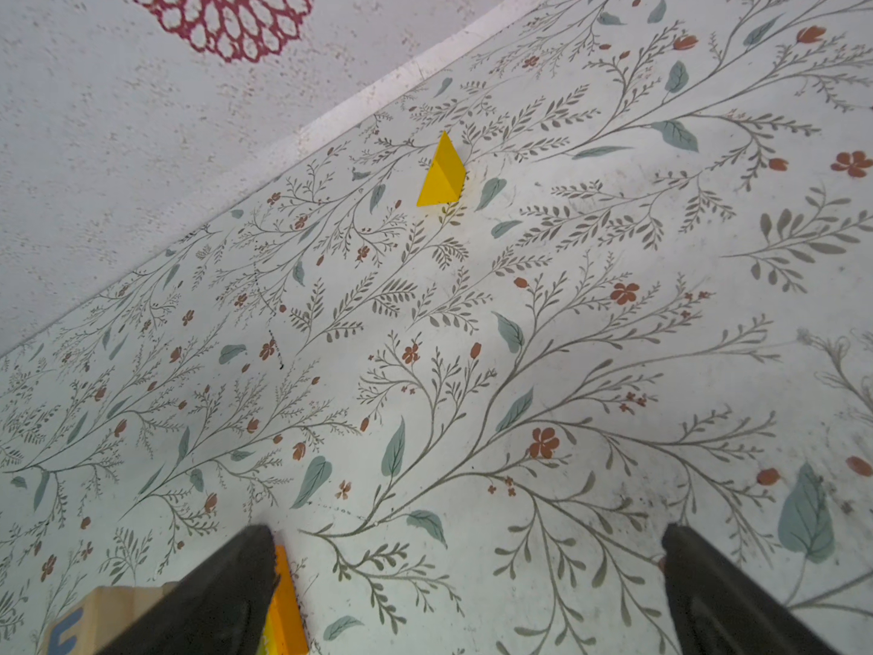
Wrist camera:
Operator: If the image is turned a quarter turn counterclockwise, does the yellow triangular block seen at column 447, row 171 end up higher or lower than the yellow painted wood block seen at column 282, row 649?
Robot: Higher
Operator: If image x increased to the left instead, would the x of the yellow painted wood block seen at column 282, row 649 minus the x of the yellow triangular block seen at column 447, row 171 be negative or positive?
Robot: Positive
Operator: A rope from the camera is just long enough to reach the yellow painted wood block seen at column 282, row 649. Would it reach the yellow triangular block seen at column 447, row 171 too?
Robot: No
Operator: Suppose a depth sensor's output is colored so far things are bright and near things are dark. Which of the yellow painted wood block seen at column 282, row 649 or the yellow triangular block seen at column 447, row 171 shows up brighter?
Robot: The yellow triangular block
